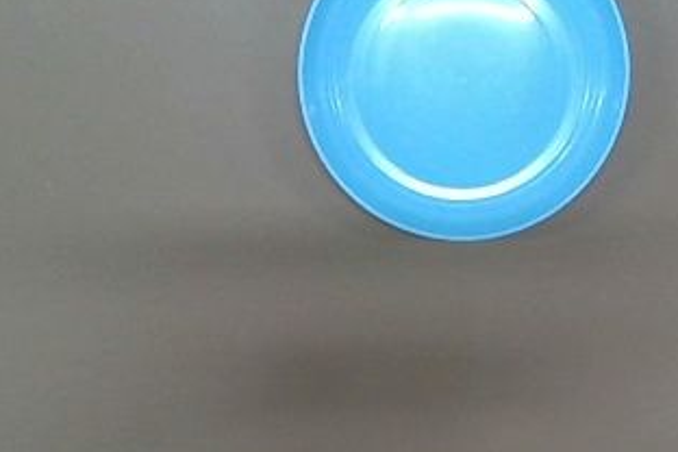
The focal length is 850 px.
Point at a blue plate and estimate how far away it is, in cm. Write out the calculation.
Pixel: (466, 40)
Edge pixels: (298, 72), (629, 72)
Span in pixels = 629 - 298 = 331 px
Actual span ≈ 19.9 cm
Distance from the camera = focal length × actual span / span in pixels = 850 × 19.9 / 331 = 51.1 cm
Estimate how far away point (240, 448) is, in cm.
57.4
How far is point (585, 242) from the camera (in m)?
0.552
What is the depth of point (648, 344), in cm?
56.7
